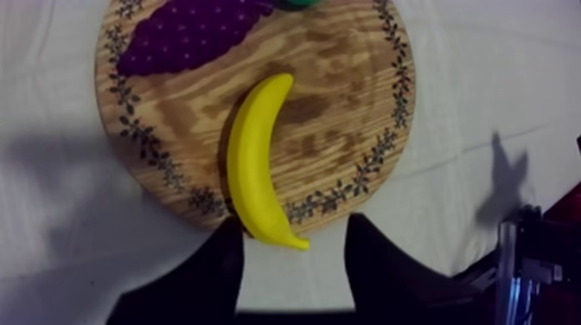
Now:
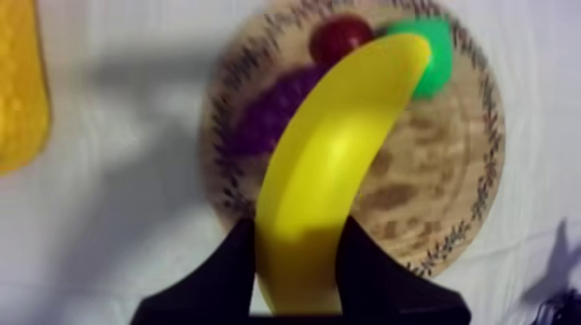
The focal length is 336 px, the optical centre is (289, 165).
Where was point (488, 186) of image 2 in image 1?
[405, 93]
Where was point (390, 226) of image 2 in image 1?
[307, 141]
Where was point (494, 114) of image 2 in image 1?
[394, 24]
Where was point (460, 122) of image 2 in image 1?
[359, 33]
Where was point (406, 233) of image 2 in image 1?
[328, 148]
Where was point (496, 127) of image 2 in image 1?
[398, 36]
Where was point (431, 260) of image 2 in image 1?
[363, 175]
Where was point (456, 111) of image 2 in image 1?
[353, 23]
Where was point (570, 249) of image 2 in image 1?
[511, 163]
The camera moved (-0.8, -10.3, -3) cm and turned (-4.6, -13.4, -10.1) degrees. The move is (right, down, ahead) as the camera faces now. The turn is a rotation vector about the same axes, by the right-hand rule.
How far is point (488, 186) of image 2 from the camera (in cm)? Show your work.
Same point in image 1: (405, 93)
Lens distortion: too large to triangulate
Depth ≈ 34.1 cm
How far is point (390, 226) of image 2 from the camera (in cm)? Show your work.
Same point in image 1: (307, 141)
Lens distortion: small
With the camera's turn undone = (307, 141) rotated by (4.6, 13.4, 10.1) degrees = (395, 123)
Shift in y = 123 - 226 = -103 px
Pixels from centre = 123 - 165 = -42 px
Depth = (focal length × move down - pixels from centre × move ahead) / shift = (336 × (-10.3) - (-42) × (-3)) / (-103) = (-3460.8 - 126) / (-103) = -3586.8 / (-103) = 34.8 cm
